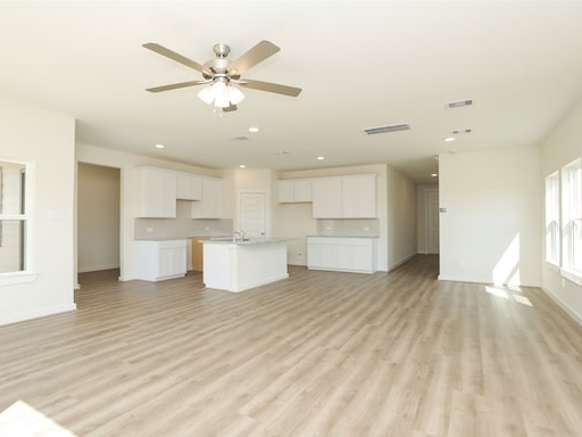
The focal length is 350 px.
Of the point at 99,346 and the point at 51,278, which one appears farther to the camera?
the point at 51,278

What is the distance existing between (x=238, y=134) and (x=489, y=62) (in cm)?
359

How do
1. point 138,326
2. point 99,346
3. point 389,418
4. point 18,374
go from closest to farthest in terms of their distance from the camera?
point 389,418, point 18,374, point 99,346, point 138,326

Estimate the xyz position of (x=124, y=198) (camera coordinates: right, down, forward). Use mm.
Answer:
(-3432, -408, 7088)

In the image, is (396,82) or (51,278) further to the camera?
(51,278)

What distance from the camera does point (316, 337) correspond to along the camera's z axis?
12.2 feet

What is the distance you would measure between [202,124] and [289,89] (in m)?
2.59

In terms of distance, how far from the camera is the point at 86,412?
2170 millimetres

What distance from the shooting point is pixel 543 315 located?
463 cm

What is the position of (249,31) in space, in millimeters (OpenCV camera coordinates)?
(-311, -1384, 2593)

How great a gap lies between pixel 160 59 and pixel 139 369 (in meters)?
2.62

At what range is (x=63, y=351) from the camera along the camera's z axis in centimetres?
320

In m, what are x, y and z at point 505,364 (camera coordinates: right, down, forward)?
(1.81, 1.24, 3.06)

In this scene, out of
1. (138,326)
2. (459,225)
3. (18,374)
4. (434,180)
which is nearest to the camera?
(18,374)

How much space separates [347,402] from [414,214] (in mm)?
10866

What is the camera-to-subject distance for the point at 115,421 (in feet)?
6.81

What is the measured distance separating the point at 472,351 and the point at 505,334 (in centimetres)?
80

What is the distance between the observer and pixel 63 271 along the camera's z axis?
456 cm

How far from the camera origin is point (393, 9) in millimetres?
2374

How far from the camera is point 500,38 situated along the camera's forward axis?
9.08 feet

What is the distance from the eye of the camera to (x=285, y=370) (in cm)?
288

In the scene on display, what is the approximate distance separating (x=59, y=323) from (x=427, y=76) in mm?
4841

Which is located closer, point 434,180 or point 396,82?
point 396,82
